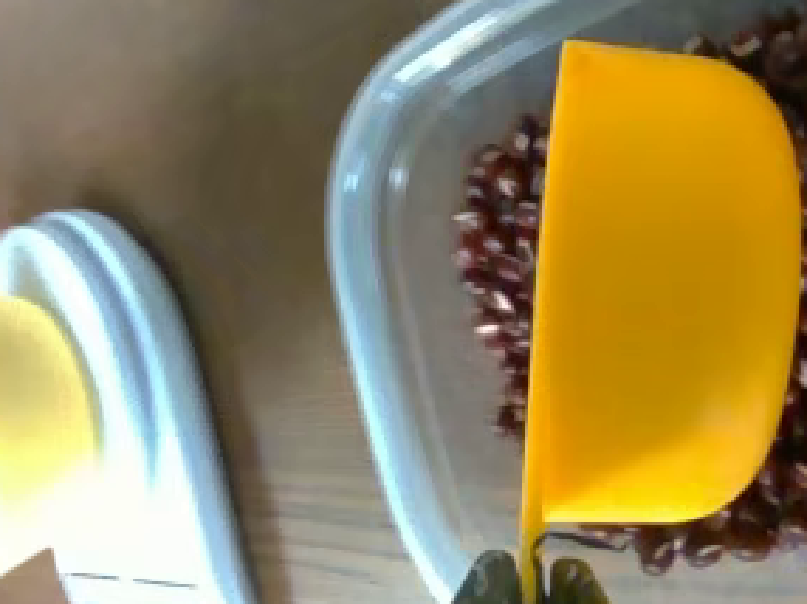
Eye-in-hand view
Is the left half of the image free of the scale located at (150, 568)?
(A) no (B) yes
(A) no
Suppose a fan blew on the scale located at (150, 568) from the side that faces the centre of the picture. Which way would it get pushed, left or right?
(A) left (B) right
(A) left
